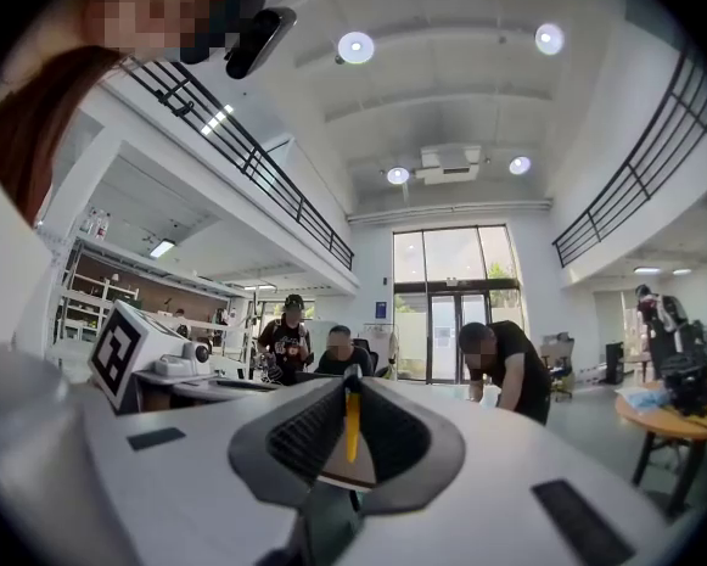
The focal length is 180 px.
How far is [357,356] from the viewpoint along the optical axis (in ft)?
4.842

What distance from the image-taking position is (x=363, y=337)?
4372 millimetres

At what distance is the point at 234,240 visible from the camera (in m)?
2.507

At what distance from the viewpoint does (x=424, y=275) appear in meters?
4.732

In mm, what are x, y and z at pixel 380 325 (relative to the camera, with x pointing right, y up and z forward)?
(647, -1032, 4346)

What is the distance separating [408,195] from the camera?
4.671m

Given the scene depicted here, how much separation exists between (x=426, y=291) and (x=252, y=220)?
416.4 centimetres

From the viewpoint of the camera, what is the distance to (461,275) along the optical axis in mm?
4420

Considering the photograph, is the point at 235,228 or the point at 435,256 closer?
the point at 235,228

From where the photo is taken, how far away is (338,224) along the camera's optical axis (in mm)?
4873

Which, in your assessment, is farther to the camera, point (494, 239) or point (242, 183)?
point (494, 239)

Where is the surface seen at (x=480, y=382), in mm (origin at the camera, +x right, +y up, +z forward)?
(810, -639, 951)

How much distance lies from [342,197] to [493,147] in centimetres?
425.5

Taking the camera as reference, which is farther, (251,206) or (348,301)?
(348,301)

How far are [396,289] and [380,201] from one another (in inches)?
106.38

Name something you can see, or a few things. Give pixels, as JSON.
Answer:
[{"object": "knife", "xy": [353, 425]}]

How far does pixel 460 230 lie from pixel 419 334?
318.0cm

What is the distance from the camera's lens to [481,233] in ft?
14.884
